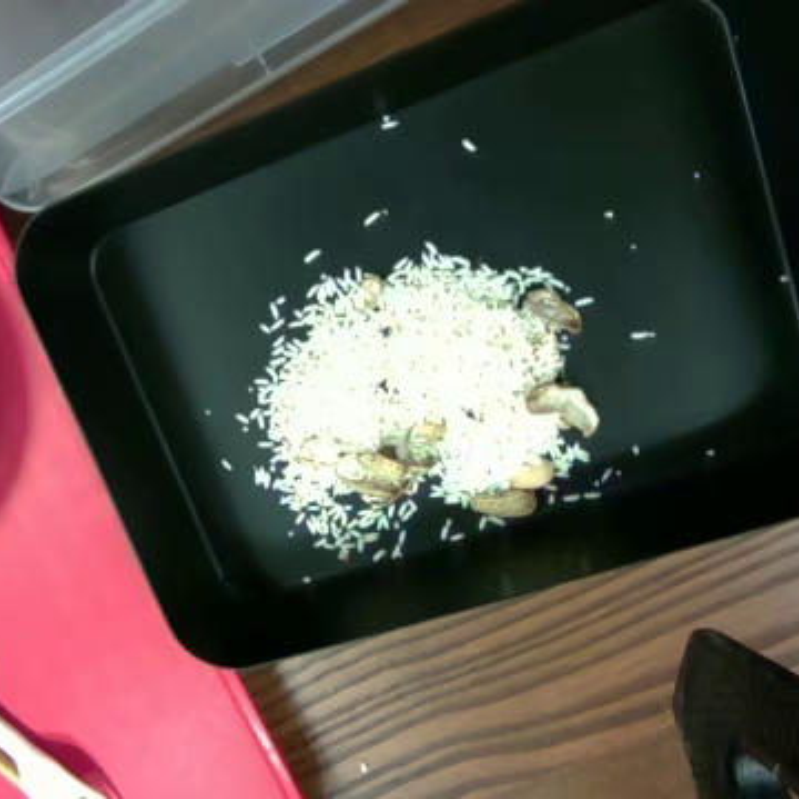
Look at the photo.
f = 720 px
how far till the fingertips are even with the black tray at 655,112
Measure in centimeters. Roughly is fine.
approximately 20 cm
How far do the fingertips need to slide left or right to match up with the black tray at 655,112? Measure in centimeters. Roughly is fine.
11 cm right
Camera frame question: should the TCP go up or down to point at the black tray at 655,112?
up
